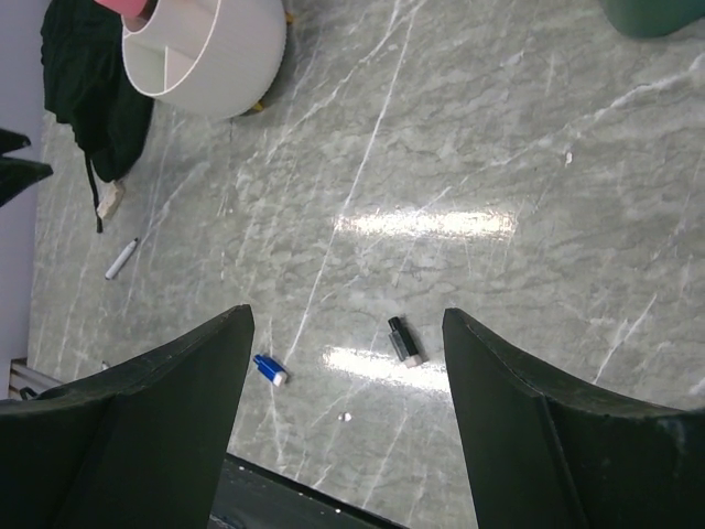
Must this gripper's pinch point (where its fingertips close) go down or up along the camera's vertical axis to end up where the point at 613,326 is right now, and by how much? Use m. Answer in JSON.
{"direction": "down", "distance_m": 0.021}

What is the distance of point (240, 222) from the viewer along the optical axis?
17.92 inches

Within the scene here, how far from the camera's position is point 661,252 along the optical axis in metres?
0.254

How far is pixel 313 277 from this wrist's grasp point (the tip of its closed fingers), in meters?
0.251

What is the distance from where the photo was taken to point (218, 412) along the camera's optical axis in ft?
0.375

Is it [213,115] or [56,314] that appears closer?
[213,115]

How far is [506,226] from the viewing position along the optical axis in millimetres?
304

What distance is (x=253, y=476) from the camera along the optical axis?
42.6cm

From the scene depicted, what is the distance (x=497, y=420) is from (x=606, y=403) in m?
0.025

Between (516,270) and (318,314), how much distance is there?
177 millimetres

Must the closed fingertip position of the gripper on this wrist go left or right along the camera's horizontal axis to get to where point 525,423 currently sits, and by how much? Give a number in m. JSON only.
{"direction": "right", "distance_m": 0.033}

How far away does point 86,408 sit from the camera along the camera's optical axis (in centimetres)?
6.2

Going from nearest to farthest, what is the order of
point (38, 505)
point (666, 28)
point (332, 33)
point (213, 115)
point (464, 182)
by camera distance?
point (38, 505) → point (666, 28) → point (464, 182) → point (332, 33) → point (213, 115)

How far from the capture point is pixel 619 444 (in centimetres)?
4.8

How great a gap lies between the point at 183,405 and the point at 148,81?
41.3cm

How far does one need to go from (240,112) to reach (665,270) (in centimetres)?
38.2

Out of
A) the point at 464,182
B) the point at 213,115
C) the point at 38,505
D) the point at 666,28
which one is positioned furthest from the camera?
the point at 213,115

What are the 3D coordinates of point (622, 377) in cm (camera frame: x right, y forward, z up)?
(16.0, 26.1, -7.0)

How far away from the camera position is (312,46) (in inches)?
16.20

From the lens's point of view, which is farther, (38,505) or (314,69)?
(314,69)

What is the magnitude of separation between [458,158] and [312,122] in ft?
0.505

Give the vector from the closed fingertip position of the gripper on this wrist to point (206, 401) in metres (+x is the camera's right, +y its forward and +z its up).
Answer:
(-0.033, -0.043, -0.016)

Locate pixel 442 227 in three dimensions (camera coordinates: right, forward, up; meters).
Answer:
(0.062, 0.330, 0.026)

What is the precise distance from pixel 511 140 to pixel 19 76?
88.4 cm

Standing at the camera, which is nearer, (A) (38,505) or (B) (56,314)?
(A) (38,505)

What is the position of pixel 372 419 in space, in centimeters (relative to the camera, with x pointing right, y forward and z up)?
(1.0, 35.6, -12.9)

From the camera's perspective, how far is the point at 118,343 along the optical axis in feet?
1.902
